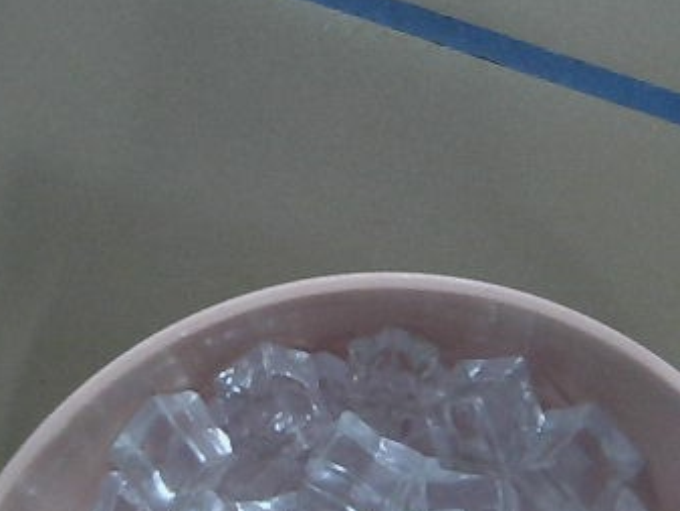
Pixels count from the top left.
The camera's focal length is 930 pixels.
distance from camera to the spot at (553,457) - 25 cm
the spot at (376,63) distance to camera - 31 cm
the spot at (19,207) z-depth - 29 cm
